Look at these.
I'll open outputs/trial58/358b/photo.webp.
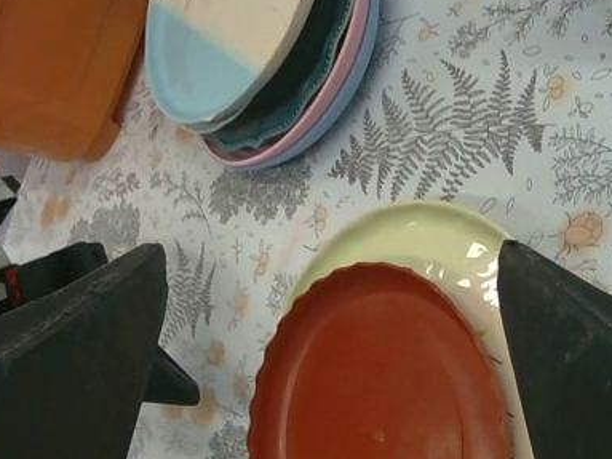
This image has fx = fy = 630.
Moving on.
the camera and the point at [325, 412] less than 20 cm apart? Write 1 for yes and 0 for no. 0
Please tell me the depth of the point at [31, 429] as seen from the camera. 8.8 cm
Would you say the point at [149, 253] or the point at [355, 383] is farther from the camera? The point at [355, 383]
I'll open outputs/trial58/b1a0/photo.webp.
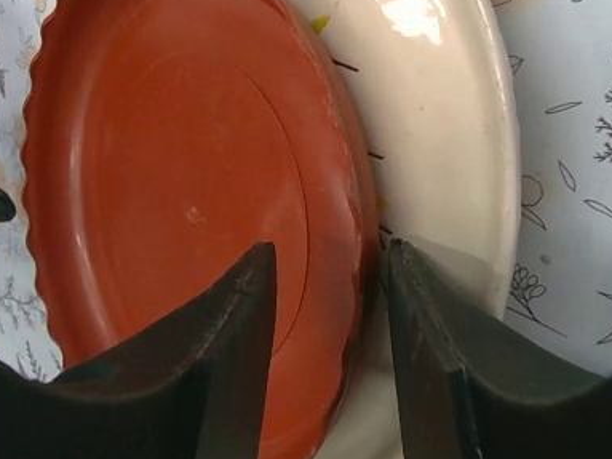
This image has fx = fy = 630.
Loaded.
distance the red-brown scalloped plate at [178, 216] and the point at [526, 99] 12.0 cm
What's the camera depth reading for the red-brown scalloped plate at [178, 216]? 21.7 cm
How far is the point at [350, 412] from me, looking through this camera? 17.1 cm
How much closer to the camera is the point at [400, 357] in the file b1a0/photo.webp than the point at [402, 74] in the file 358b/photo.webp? 29.1 cm
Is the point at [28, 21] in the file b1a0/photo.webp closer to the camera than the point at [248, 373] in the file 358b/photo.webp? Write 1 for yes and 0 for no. 1
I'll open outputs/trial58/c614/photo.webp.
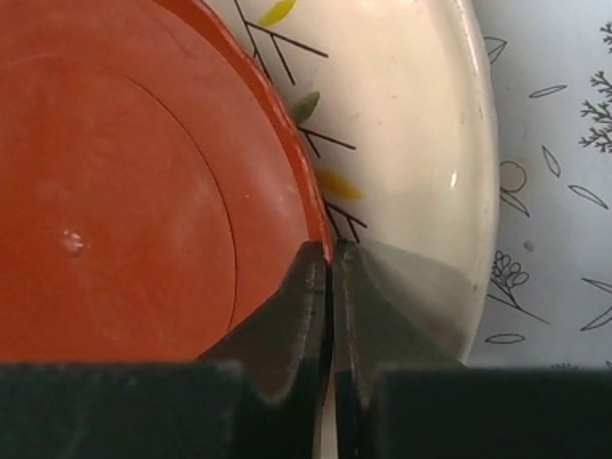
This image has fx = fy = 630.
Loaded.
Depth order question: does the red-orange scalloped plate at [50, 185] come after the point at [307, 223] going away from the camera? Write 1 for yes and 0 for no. 1
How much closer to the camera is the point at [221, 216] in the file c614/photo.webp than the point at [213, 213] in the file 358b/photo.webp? 36.6 cm
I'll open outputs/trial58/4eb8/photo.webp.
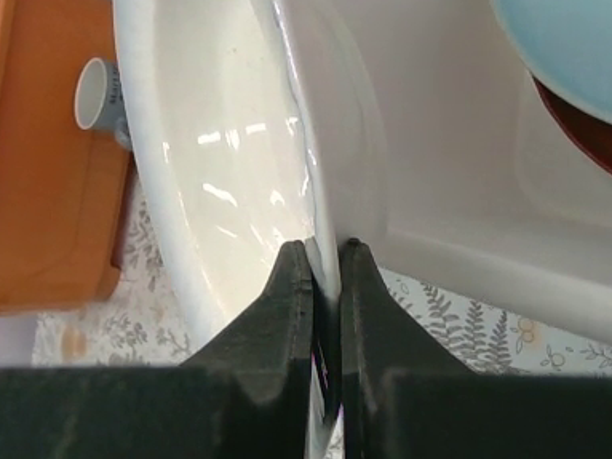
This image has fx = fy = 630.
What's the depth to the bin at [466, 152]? 30.0 cm
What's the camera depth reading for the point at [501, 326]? 34.7 cm
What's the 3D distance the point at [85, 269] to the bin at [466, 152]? 49.1 cm
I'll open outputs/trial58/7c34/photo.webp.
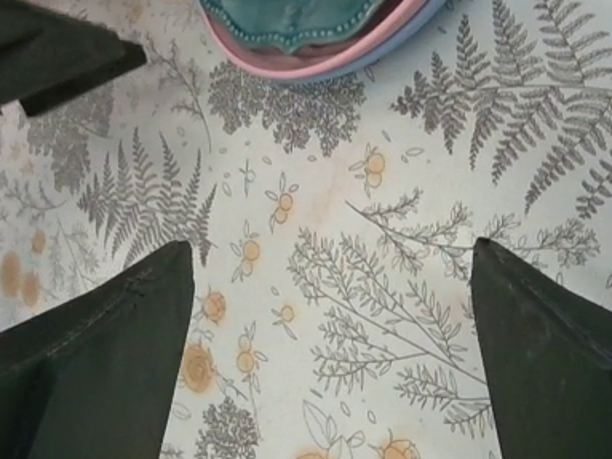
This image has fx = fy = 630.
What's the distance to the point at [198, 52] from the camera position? 39.1 cm
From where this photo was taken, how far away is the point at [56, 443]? 8.2 cm
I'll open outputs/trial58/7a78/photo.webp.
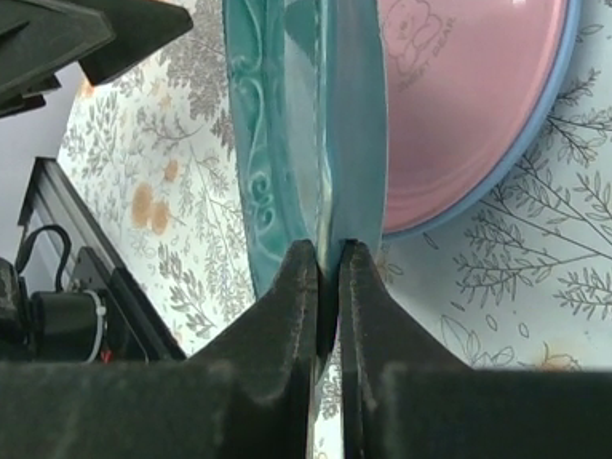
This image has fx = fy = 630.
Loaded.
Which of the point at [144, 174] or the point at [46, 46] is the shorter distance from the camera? The point at [46, 46]
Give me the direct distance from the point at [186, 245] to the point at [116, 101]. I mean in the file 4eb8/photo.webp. 38.0 cm
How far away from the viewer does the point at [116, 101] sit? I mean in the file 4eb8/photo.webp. 57.7 cm
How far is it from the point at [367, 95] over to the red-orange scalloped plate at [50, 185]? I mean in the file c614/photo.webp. 9.8 cm
